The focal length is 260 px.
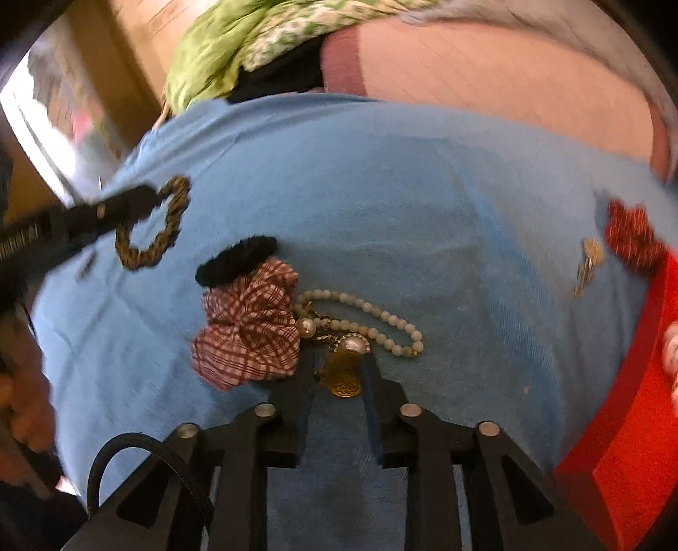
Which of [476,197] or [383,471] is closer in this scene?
[383,471]

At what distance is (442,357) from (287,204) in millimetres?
172

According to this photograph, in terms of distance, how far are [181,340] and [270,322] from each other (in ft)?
0.282

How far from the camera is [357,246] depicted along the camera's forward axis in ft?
0.559

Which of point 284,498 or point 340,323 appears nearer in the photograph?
point 284,498

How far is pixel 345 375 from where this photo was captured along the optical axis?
0.118 meters

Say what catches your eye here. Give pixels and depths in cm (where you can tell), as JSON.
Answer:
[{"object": "red scrunchie", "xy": [631, 237]}, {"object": "plaid scrunchie", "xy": [250, 331], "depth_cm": 11.5}, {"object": "gold pendant", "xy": [343, 374], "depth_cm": 11.8}, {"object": "bead necklace", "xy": [368, 313]}, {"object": "black hair tie", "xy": [237, 261]}, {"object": "gold earring", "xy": [586, 263]}]

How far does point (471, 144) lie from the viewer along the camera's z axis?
22.8 cm

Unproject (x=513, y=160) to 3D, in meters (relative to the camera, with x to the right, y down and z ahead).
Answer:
(0.194, -0.140, 0.202)

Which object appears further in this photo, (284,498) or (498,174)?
(498,174)

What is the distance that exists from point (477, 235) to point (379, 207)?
0.251ft

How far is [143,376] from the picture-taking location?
0.145 m

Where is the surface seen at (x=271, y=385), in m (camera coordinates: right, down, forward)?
(-0.033, 0.050, 0.129)

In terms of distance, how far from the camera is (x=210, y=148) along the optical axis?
339 mm

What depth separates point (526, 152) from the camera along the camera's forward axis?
0.689ft

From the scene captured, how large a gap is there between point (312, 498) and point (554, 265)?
0.204m

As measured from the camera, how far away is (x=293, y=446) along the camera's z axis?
6.5 cm

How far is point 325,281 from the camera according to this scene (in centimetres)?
16.0
